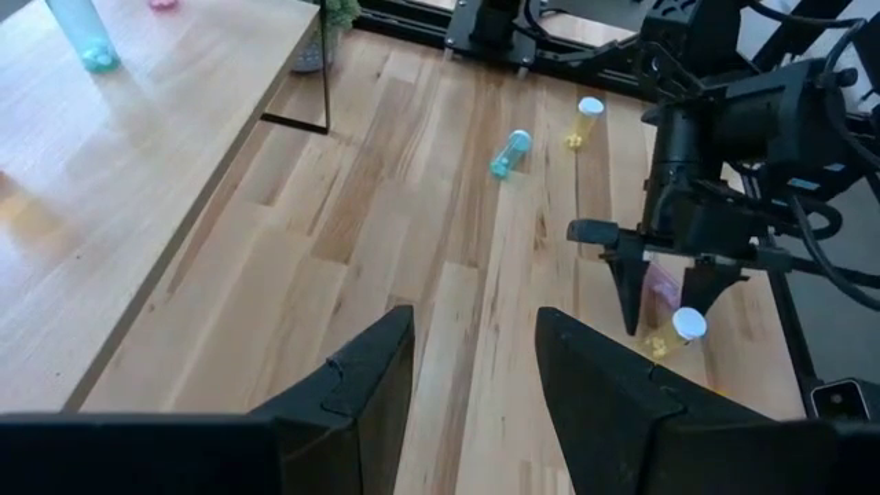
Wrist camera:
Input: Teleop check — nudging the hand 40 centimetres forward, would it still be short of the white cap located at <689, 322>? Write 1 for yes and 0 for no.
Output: 0
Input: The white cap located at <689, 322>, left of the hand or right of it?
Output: right
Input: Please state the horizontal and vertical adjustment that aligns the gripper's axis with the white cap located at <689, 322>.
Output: right by 19.9 centimetres, then down by 13.0 centimetres
